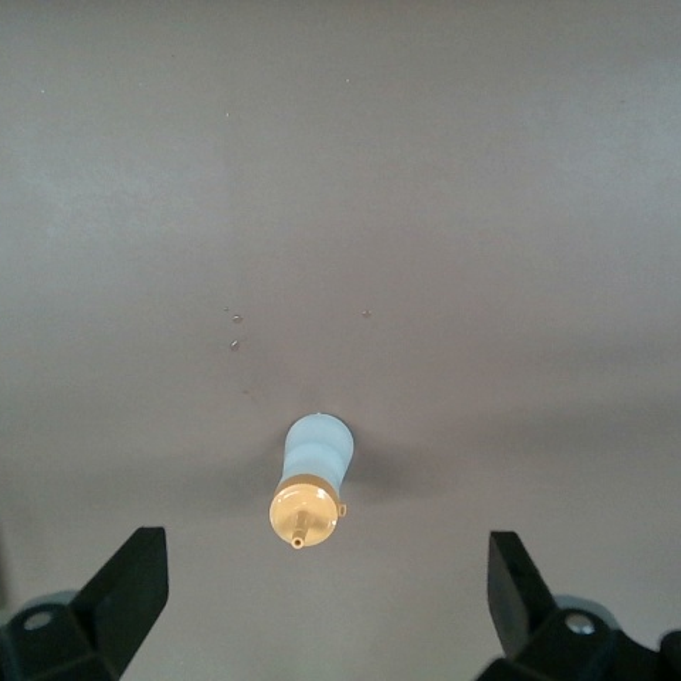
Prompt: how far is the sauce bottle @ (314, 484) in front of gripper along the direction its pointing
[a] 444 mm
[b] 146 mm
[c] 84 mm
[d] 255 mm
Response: [d] 255 mm

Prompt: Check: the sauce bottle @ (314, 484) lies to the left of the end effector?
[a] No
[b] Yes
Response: [b] Yes

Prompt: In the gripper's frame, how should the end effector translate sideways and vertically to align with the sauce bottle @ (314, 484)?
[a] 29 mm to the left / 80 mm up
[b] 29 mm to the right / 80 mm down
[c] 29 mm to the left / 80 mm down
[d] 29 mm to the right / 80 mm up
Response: [c] 29 mm to the left / 80 mm down

